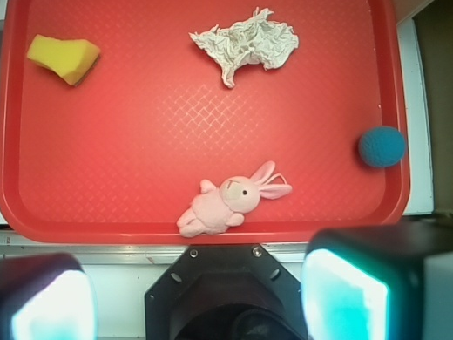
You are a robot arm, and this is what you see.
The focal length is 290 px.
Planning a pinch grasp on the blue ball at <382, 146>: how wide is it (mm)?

Something like 43 millimeters.

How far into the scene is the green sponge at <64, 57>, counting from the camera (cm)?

About 26.3 centimeters.

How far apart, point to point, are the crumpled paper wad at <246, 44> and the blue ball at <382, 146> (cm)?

16.1 centimeters

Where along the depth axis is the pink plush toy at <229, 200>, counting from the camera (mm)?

The pink plush toy at <229, 200> sits about 253 millimeters away.

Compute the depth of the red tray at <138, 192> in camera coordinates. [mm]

The camera is 281 millimeters from the red tray at <138, 192>.

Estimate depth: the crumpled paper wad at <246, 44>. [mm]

The crumpled paper wad at <246, 44> sits about 274 millimeters away.

